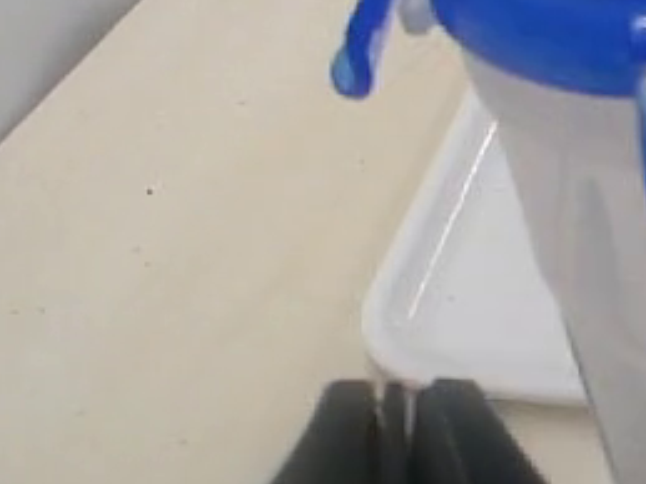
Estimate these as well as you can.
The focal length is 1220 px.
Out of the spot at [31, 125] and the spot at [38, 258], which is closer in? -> spot at [38, 258]
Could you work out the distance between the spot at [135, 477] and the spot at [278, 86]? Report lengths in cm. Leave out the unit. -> 18.9
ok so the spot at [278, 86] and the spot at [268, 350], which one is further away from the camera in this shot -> spot at [278, 86]
